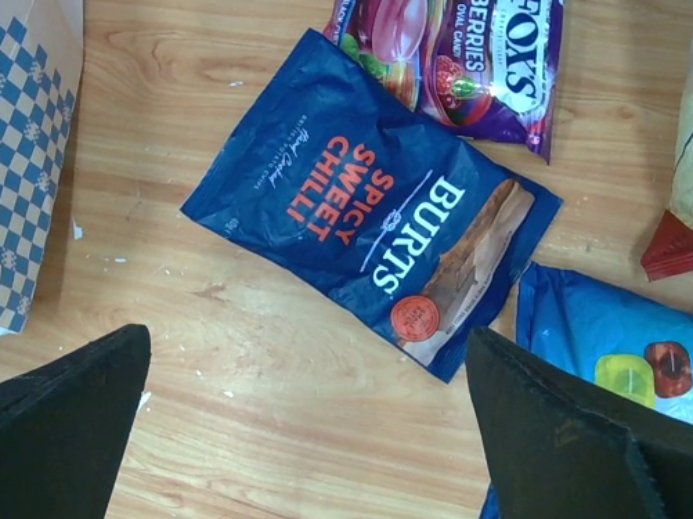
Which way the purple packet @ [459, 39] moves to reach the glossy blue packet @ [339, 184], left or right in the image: left.
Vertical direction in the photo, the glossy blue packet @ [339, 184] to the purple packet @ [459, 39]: up.
